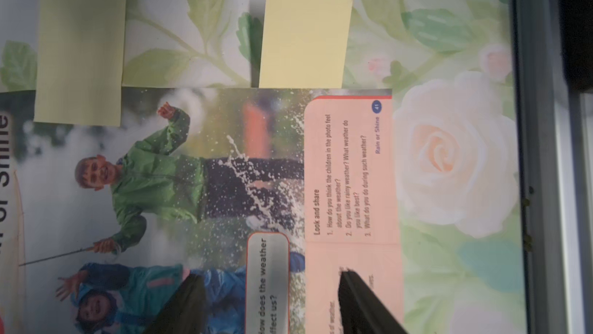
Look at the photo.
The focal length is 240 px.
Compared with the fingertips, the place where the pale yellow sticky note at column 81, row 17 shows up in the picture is higher.
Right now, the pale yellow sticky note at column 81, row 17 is 0.195 meters from the gripper tips.
